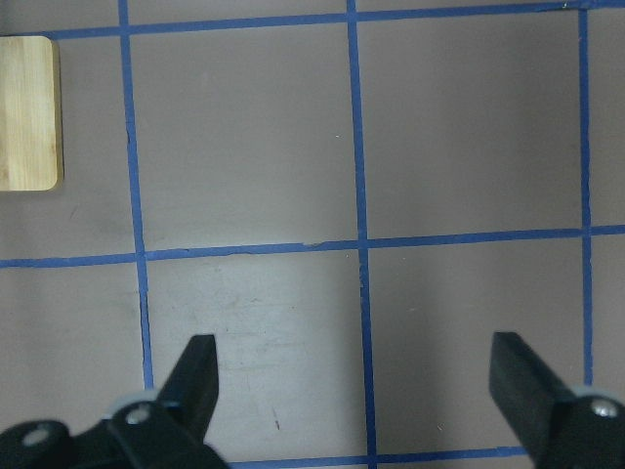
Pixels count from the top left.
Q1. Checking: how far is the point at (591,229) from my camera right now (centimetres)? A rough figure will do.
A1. 49

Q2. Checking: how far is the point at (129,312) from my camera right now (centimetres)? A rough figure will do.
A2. 49

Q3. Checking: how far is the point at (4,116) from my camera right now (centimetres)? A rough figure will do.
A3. 48

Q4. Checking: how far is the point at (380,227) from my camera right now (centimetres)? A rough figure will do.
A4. 49

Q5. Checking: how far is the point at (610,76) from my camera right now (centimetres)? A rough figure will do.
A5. 48

